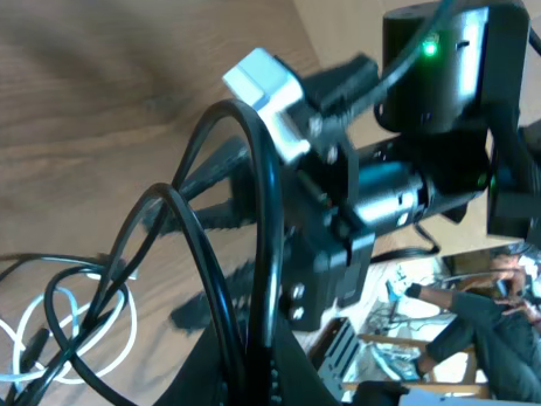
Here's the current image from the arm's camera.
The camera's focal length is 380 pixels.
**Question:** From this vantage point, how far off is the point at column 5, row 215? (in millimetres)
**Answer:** 311 millimetres.

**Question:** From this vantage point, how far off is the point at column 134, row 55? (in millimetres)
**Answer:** 466 millimetres.

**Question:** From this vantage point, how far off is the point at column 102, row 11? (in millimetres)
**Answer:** 443 millimetres.

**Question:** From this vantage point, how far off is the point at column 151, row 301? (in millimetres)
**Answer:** 399 millimetres.

